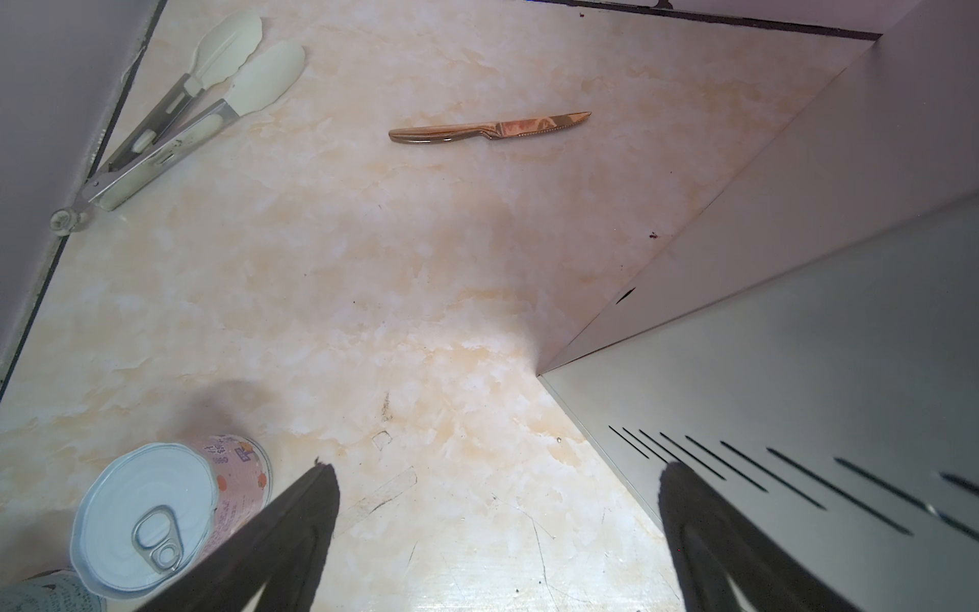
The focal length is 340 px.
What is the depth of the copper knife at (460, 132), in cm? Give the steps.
Actual size ≈ 20.4 cm
Edges: (390, 139), (582, 121)
Apparent size = √((582 − 390)² + (139 − 121)²) = 193 px
Depth = focal length × actual size ÷ apparent size = 340 × 20.4 ÷ 193 = 35.9 cm
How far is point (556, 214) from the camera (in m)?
0.341
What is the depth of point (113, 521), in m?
0.194
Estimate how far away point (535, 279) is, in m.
0.320
